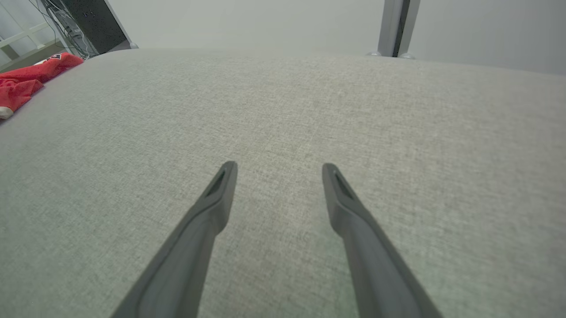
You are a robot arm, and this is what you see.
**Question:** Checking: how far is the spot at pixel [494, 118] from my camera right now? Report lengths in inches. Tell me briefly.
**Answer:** The camera sees the spot at pixel [494, 118] at a depth of 5.8 inches.

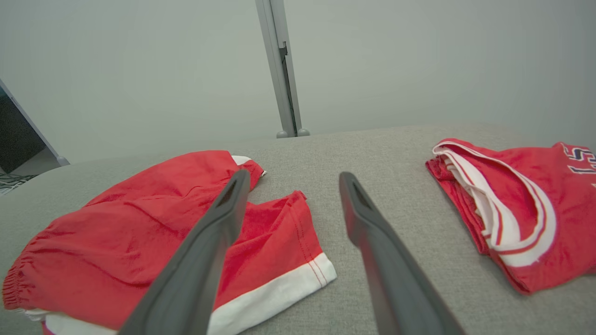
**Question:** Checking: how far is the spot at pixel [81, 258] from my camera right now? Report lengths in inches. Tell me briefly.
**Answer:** The camera sees the spot at pixel [81, 258] at a depth of 7.7 inches.

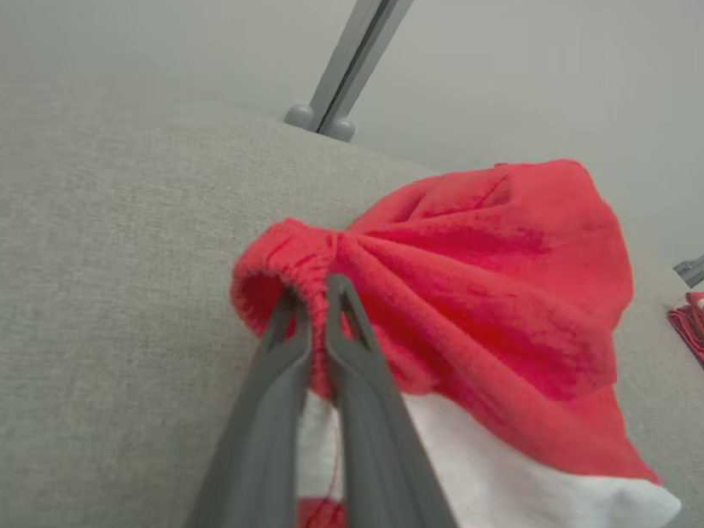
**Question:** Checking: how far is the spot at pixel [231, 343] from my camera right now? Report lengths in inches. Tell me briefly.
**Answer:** The camera sees the spot at pixel [231, 343] at a depth of 7.0 inches.

